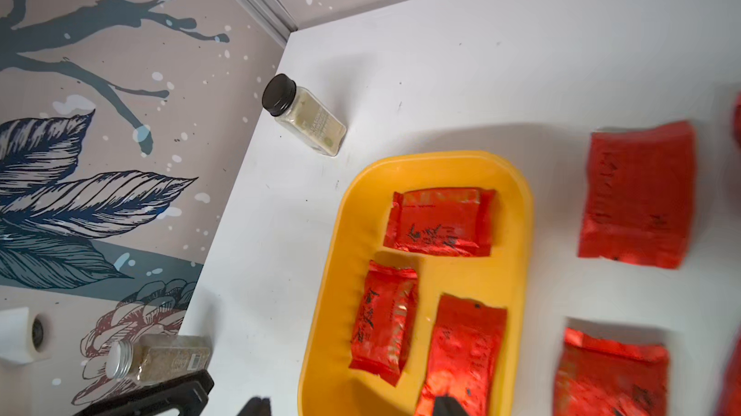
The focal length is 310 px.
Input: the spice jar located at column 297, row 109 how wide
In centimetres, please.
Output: 4.6
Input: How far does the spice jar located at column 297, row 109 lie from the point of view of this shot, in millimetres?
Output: 345
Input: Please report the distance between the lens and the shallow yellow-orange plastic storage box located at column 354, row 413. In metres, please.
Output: 0.292
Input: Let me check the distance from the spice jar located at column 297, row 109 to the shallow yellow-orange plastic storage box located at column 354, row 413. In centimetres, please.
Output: 30.0
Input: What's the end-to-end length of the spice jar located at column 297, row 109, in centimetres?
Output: 10.8
